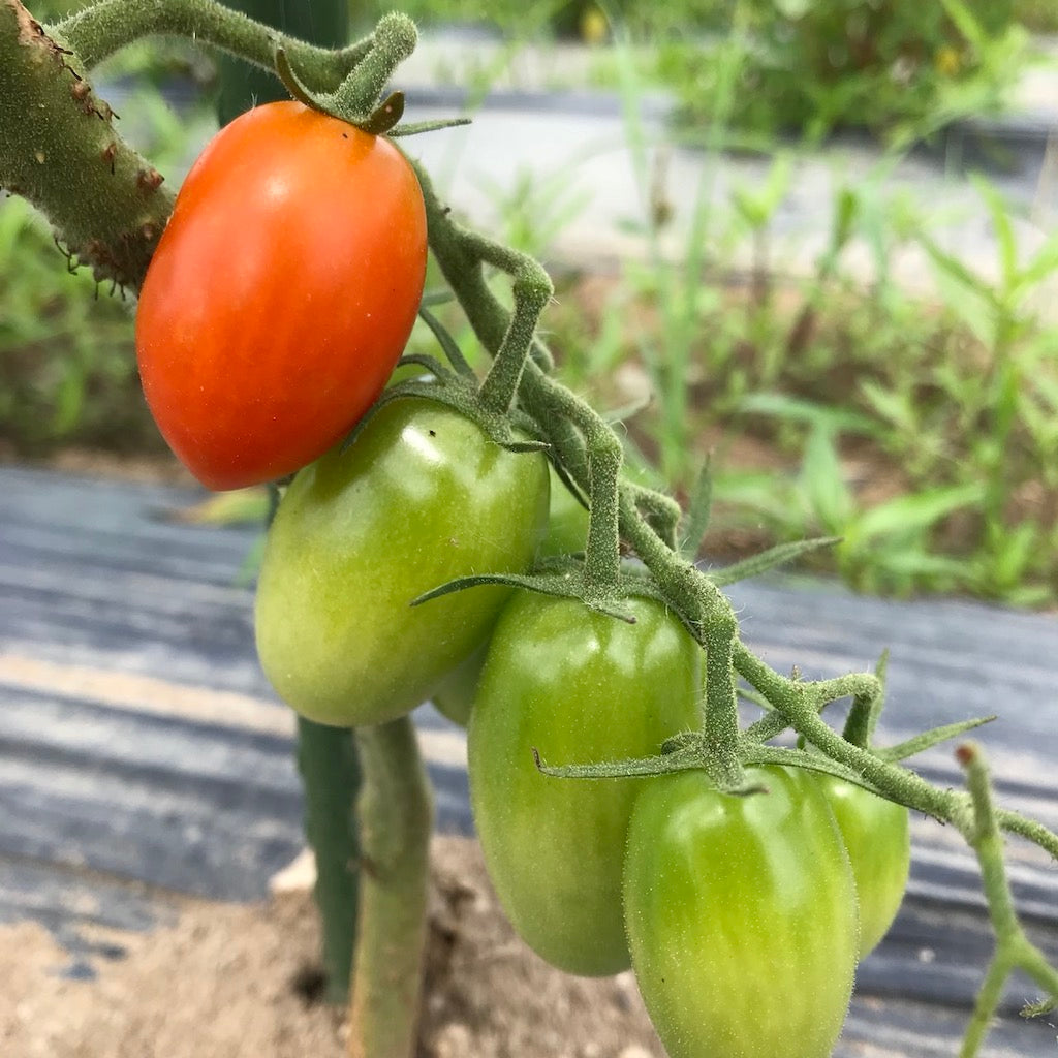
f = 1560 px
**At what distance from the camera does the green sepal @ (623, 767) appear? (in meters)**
Approx. 0.164 m

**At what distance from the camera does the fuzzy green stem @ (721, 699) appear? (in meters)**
Approx. 0.163 m

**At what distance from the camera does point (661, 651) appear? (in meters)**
Approx. 0.175 m

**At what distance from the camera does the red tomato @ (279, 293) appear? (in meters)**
Approx. 0.162 m

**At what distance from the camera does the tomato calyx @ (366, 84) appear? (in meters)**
Approx. 0.165 m

